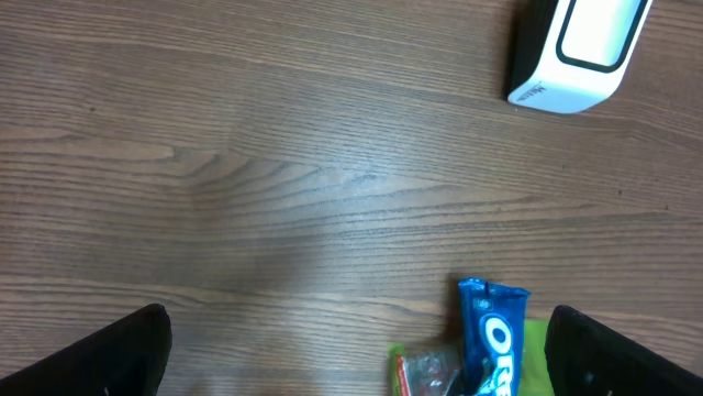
- camera depth of pixel (514,153): 0.381 m
- pixel (618,23) distance from viewpoint: 0.320 m
- measured depth of pixel (504,246): 0.378 m
- pixel (116,290) or pixel (438,105) in front: pixel (116,290)
- viewer distance to pixel (414,202): 0.359 m
- pixel (638,287) distance from lens: 0.410 m
